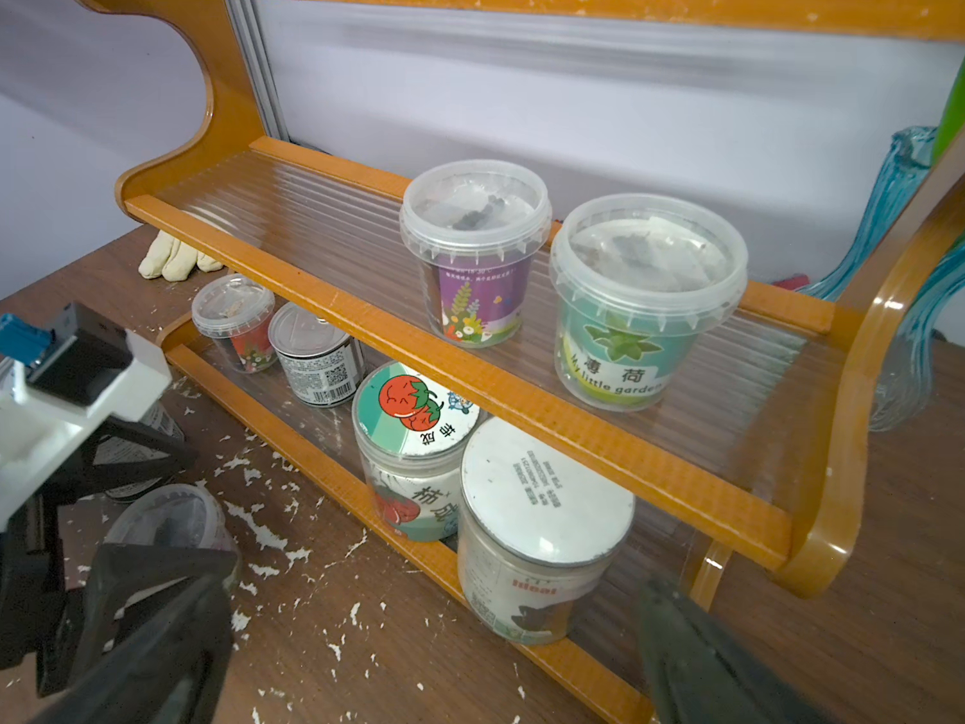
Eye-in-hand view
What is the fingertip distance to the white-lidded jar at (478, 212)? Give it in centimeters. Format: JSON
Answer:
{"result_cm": 15}
